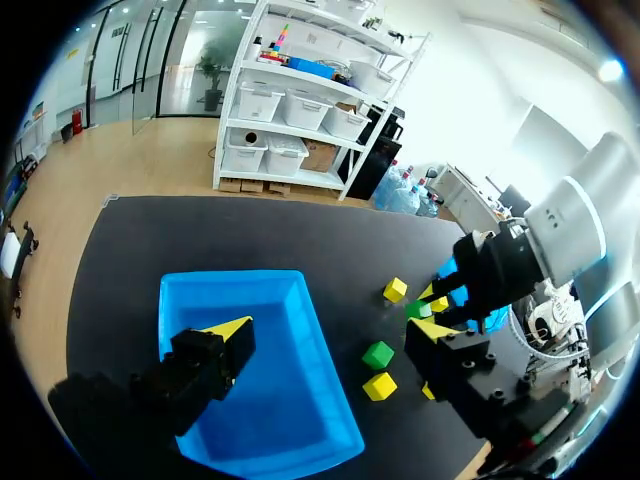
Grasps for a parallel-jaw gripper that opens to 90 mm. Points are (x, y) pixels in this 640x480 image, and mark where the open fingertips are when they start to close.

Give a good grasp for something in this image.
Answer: [[381, 284], [402, 300]]

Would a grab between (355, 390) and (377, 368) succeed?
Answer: No

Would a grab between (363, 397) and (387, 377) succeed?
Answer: Yes

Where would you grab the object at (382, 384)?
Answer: [[372, 410], [388, 371]]

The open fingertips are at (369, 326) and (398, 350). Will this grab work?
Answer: No

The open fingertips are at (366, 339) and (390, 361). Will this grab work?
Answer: No

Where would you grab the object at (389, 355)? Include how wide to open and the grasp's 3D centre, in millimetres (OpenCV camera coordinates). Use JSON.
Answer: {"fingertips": [[361, 346], [386, 369]], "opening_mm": 55, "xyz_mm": [66, 170, 277]}

